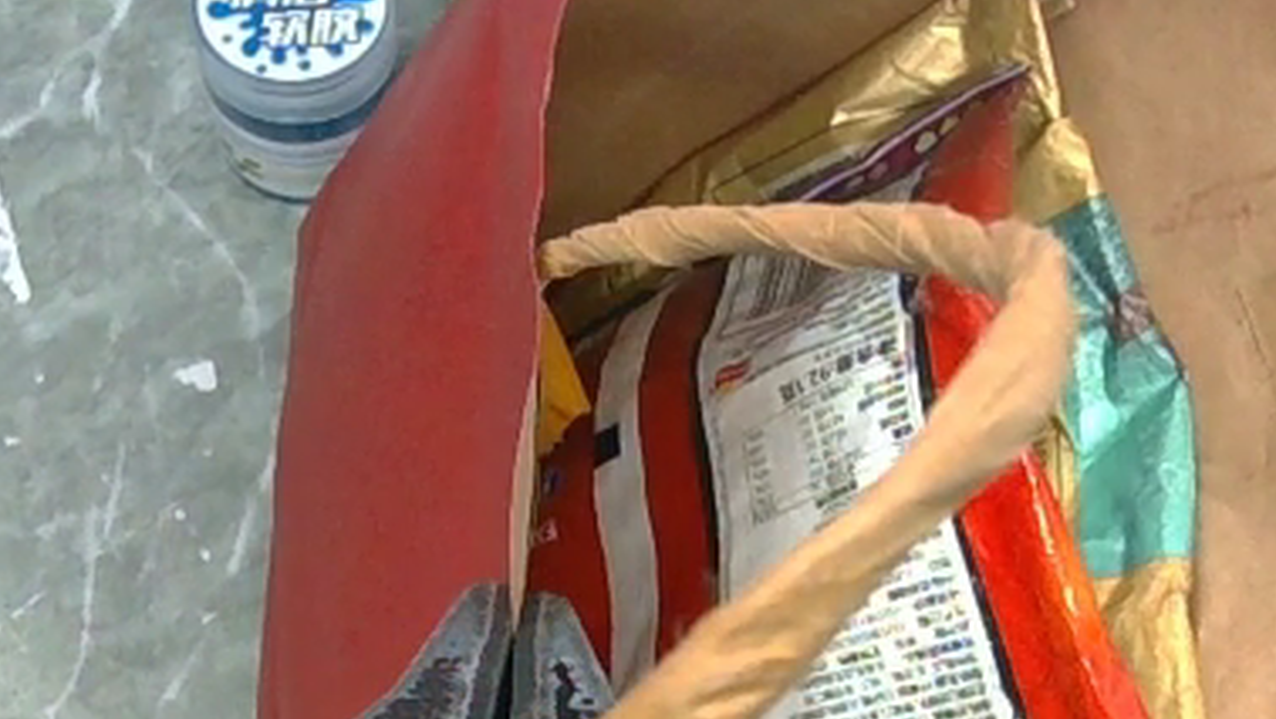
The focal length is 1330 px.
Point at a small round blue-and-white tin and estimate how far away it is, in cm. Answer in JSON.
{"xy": [298, 35], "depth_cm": 40.8}
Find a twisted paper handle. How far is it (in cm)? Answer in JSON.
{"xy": [764, 639], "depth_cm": 8.9}
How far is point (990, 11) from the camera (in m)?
0.29
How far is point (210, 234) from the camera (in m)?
0.46
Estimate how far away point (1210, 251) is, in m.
0.29
